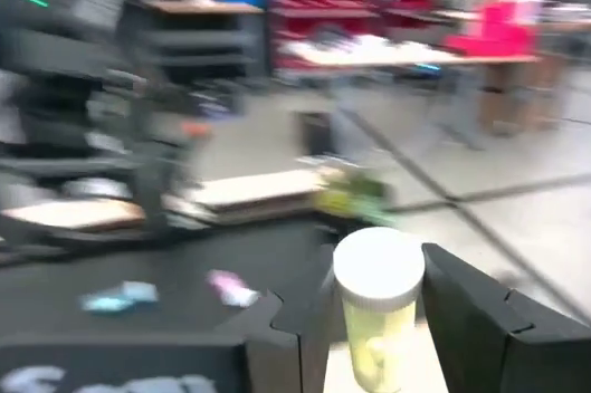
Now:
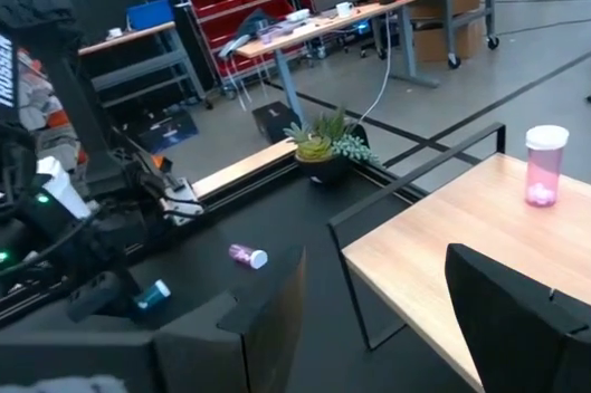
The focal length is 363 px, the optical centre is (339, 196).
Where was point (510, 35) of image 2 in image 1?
[568, 122]
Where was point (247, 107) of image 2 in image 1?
[297, 107]
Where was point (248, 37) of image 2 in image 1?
[319, 45]
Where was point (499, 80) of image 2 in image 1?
[545, 165]
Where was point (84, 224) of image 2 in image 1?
moved
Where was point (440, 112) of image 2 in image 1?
[476, 176]
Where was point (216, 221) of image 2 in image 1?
[217, 234]
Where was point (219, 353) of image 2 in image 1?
on the gripper
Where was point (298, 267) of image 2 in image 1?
on the gripper
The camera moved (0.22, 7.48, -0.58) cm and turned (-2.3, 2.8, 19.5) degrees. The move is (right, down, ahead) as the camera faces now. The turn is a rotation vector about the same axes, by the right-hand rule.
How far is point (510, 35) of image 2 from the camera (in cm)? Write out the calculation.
Same point in image 1: (568, 122)
Lens distortion: small
With the camera's turn undone = (568, 122) rotated by (2.3, -2.8, -19.5) degrees = (508, 41)
Shift in y = 41 − 35 = 6 px, too small to triangulate
Depth ≈ 379.5 cm
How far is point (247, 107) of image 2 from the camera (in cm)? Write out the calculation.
Same point in image 1: (297, 107)
Lens distortion: small
With the camera's turn undone = (297, 107) rotated by (2.3, -2.8, -19.5) degrees = (248, 113)
Shift in y = 113 − 107 = 6 px, too small to triangulate
Depth ≈ 387.9 cm
